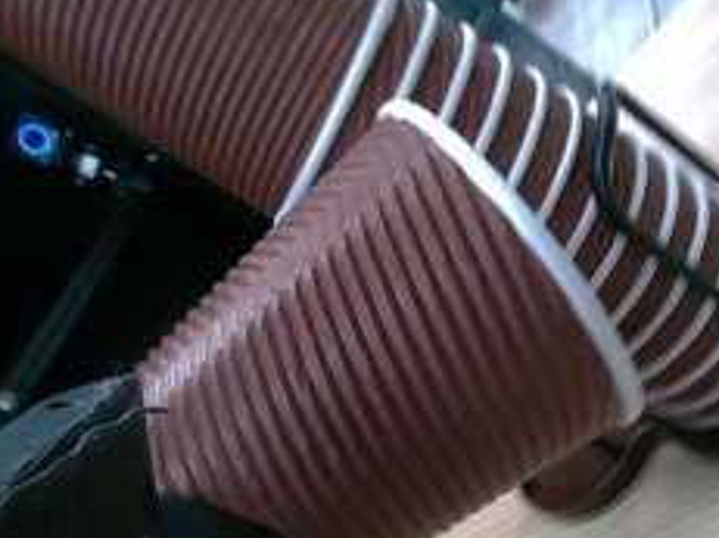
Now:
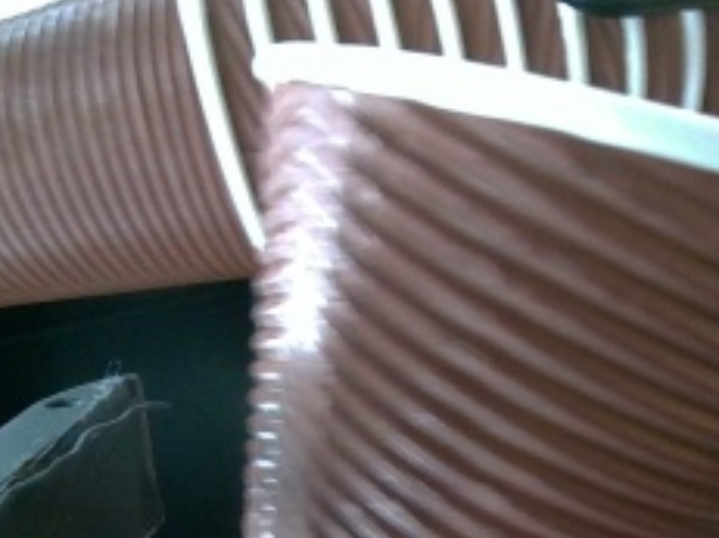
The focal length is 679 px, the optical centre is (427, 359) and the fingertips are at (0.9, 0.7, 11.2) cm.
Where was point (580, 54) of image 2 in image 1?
[580, 236]
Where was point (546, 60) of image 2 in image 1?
[560, 224]
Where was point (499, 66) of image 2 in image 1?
[532, 210]
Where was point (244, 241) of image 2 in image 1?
[290, 180]
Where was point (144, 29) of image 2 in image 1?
[341, 0]
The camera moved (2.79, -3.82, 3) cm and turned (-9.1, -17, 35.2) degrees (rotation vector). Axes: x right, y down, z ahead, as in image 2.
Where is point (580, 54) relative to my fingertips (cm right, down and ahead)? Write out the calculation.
Match in image 1: (580, 236)
Lens distortion: small
With the camera's turn undone = (580, 236) rotated by (9.1, 17, -35.2) degrees = (659, -36)
Disparity in y = -36 - 54 = -90 px
Pixels from centre = -36 - 359 = -395 px
Depth = (focal length * move down - pixels from centre * move ahead) / disparity = (679 * (-3.82) - (-395) * 3) / (-90) = (-2593.78 - (-1185)) / (-90) = -1408.78 / (-90) = 15.7 cm
Right of the camera = (x - centre x) * depth / focal length = (580 - 427) * 15.7 / 679 = 3.5 cm
Down from the camera = (y - centre y) * depth / focal length = (54 - 359) * 15.7 / 679 = -7.1 cm
Offset = (right, down, depth) - fingertips = (3.5, -7.1, 15.7) - (0.9, 0.7, 11.2) = (2.6, -7.8, 4.5) cm
Would the fingertips close on that exact spot? no
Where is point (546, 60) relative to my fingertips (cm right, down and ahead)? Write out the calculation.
Match in image 1: (560, 224)
Lens distortion: small
With the camera's turn undone = (560, 224) rotated by (9.1, 17, -35.2) degrees = (631, -31)
Disparity in y = -31 - 60 = -91 px
Pixels from centre = -31 - 359 = -390 px
Depth = (focal length * move down - pixels from centre * move ahead) / disparity = (679 * (-3.82) - (-390) * 3) / (-91) = (-2593.78 - (-1170)) / (-91) = -1423.78 / (-91) = 15.6 cm
Right of the camera = (x - centre x) * depth / focal length = (546 - 427) * 15.6 / 679 = 2.7 cm
Down from the camera = (y - centre y) * depth / focal length = (60 - 359) * 15.6 / 679 = -6.9 cm
Offset = (right, down, depth) - fingertips = (2.7, -6.9, 15.6) - (0.9, 0.7, 11.2) = (1.8, -7.6, 4.4) cm
Would the fingertips close on that exact spot? no
